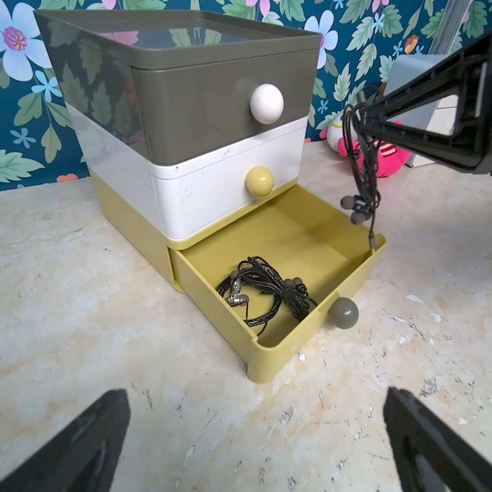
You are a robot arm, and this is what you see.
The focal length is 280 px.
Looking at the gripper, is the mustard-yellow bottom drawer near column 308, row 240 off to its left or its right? Right.
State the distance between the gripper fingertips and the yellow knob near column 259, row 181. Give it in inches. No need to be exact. 8 in.
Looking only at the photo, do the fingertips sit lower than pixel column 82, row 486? No.
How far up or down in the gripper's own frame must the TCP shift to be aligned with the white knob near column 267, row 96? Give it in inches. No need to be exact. Up 4 in.
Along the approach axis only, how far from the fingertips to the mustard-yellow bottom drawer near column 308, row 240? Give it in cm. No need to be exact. 28 cm.
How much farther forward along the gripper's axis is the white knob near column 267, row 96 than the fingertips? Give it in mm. 188 mm.
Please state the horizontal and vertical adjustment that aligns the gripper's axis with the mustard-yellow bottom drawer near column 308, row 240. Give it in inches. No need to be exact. Right 3 in / down 3 in.
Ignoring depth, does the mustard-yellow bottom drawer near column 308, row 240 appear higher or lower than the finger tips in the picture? Higher.
